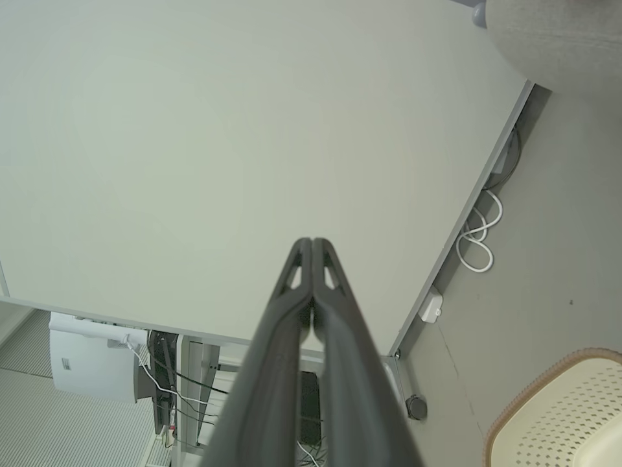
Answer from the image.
**Question:** Please identify which of the point at 598,207 and the basket at 590,408 is nearest the camera. Use a full sentence.
**Answer:** Depth-wise, of the point at 598,207 and the basket at 590,408, the nearer is the basket at 590,408.

**Question:** The point at 213,283 or the point at 533,226, which one's closer? Use a full sentence.
**Answer:** Between the point at 533,226 and the point at 213,283, the lens is nearest to the point at 533,226.

**Question:** What's the distance to the point at 14,118 from the camera position? No need to be exact. Use a full sentence.
**Answer:** The distance from the camera to the point at 14,118 is 65 centimetres.

**Question:** how far away is the point at 480,449 from the camera in this shot
No need to be exact. Use a full sentence.
**Answer:** From the lens, the point at 480,449 is about 67 centimetres away.

**Question:** How far does the point at 615,288 lie from the point of view of this shot? No need to be exact. Use a full sentence.
**Answer:** The scene depth at the point at 615,288 is 47 centimetres.

